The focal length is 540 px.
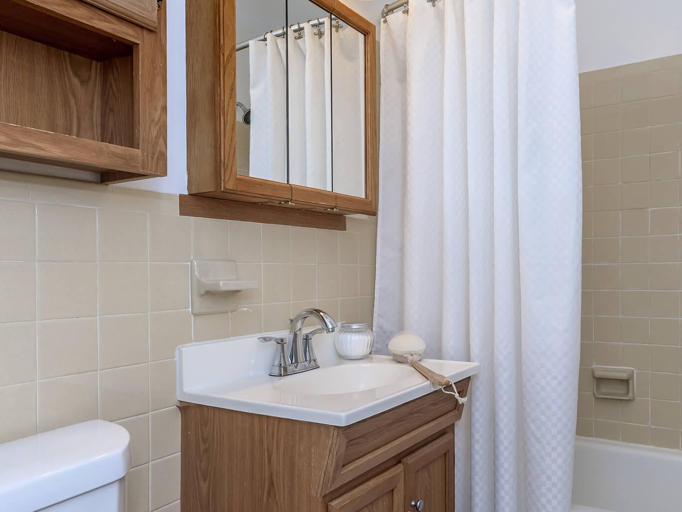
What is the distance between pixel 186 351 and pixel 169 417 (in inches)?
6.4

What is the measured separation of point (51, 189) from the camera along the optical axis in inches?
46.4

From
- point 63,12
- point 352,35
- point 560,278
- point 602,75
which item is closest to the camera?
point 63,12

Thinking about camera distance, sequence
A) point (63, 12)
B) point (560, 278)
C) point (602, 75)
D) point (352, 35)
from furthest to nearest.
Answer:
point (602, 75), point (352, 35), point (560, 278), point (63, 12)

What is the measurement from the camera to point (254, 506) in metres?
1.25

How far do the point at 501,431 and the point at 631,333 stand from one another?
0.95 metres

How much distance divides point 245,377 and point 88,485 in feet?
2.01

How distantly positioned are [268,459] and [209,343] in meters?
0.37

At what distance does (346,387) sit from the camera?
64.0 inches

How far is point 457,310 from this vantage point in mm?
1794

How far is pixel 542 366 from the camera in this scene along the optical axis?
1.56 metres

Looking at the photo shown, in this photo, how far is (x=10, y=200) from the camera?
112cm

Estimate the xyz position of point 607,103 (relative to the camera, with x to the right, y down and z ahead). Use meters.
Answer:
(1.20, -0.68, 2.30)

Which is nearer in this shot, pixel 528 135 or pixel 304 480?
pixel 304 480

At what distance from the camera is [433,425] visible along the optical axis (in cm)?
146

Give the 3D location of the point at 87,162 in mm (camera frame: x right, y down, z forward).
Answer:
(-443, -164, 1059)

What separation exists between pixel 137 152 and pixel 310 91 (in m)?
0.73

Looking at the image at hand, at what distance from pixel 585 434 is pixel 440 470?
113cm

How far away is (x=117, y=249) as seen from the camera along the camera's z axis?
1283mm

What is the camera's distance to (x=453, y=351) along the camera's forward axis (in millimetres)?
1785

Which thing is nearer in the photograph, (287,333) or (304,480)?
(304,480)

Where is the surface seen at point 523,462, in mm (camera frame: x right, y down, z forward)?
(607, 685, 1689)

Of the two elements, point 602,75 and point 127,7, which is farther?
point 602,75
